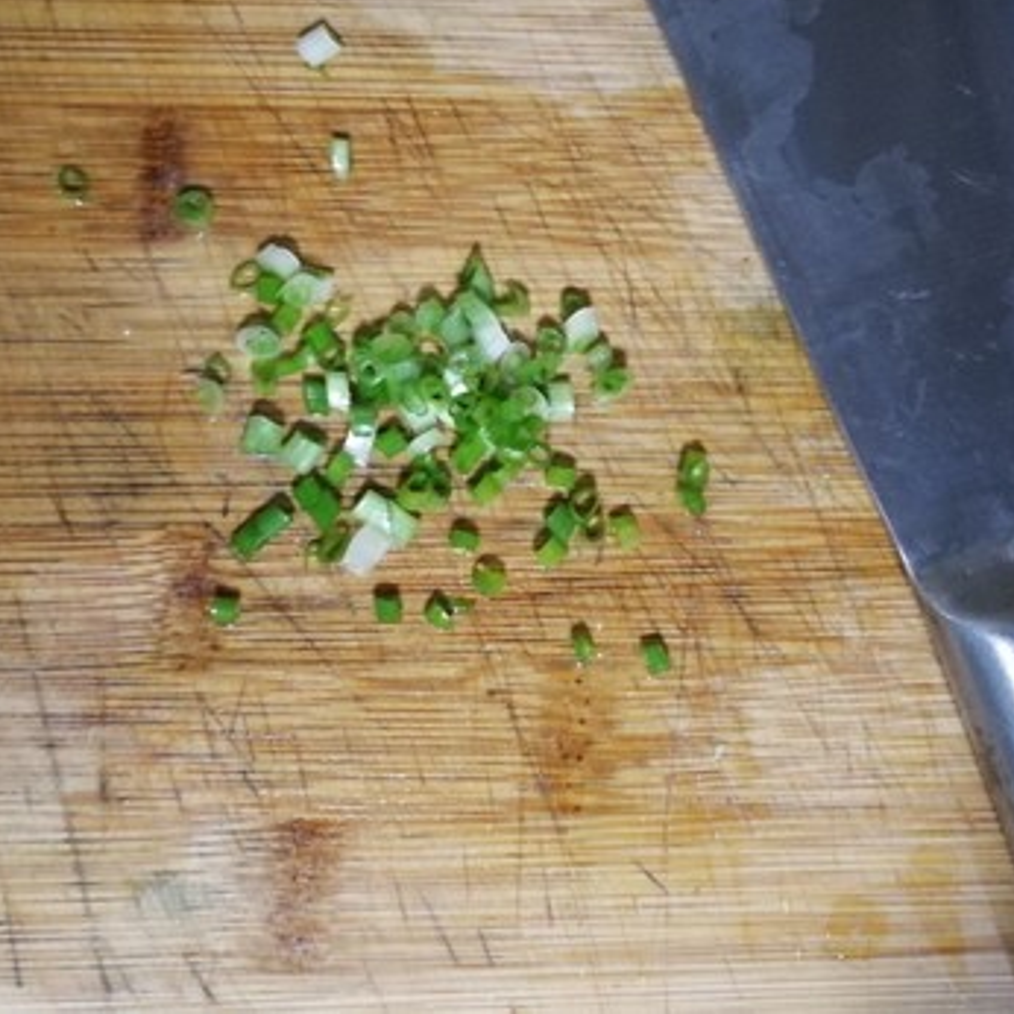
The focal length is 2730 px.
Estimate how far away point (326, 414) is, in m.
0.53
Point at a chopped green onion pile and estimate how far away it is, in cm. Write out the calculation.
Pixel: (420, 423)
Edges: (209, 359), (701, 511)
Span in the image = √((701 − 209)² + (511 − 359)²) = 515 px
Actual span ≈ 10.0 cm
Distance from the camera = focal length × actual span ÷ span in the image = 2730 × 10.0 ÷ 515 = 53.0 cm
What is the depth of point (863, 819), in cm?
52.8
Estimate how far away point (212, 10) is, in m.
0.53
